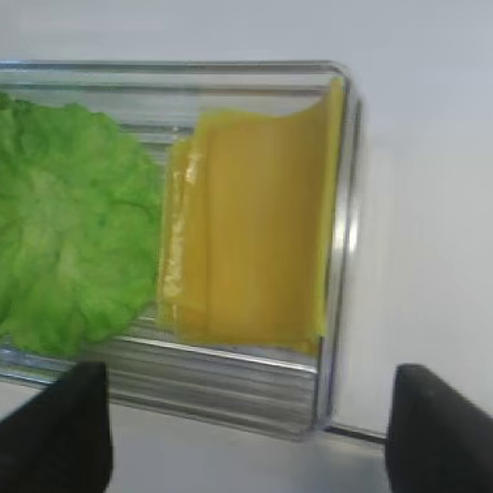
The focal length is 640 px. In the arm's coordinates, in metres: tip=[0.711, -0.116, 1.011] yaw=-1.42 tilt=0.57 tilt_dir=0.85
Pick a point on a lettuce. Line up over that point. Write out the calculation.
Lettuce: pixel (11, 211)
Spot straight below the gripper: (395, 354)
Error right in the picture ~ -0.173 m
Error up in the picture ~ 0.066 m
Picture right, in the arm's axes = (cos(yaw), sin(yaw)) = (cos(-1.42), sin(-1.42)) = (0.150, -0.989)
Picture up, in the arm's axes = (-sin(yaw), cos(yaw)) = (0.989, 0.150)
Move = error right * picture right + error up * picture up = -0.173 * (0.150, -0.989) + 0.066 * (0.989, 0.150) = (0.039, 0.181) m
New position = tip + move = (0.711, -0.116) + (0.039, 0.181) = (0.750, 0.065) m
Length of the move = sqrt(0.039**2 + 0.181**2) = 0.185 m
Lined up before the move (within 0.02 m)? 0.185 >= 0.02, so no
